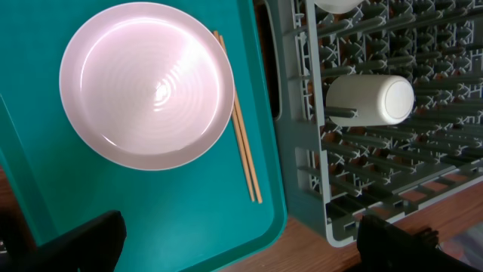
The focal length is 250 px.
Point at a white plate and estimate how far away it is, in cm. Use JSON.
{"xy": [146, 79], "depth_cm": 28.7}
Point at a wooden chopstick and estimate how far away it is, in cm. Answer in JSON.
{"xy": [240, 131], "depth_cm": 33.9}
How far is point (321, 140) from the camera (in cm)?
27.6
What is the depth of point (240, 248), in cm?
36.5
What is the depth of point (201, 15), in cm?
30.2
